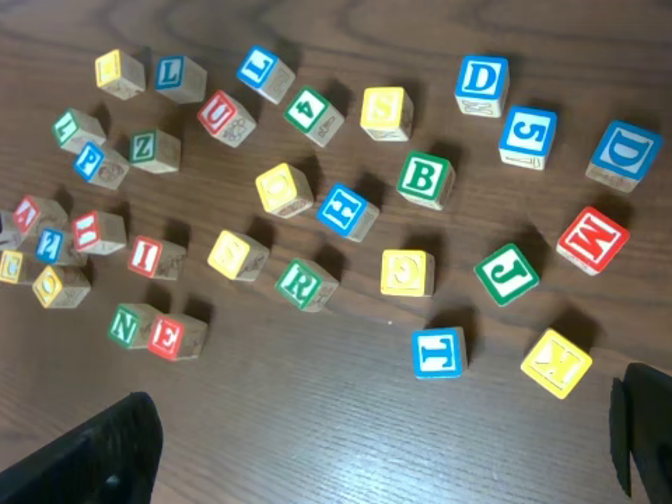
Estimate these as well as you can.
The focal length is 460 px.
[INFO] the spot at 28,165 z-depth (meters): 0.521
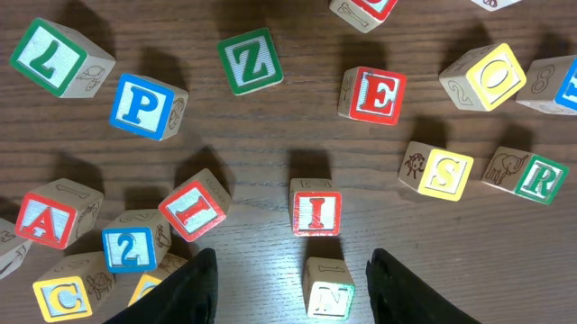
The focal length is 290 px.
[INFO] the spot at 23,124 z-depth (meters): 0.186
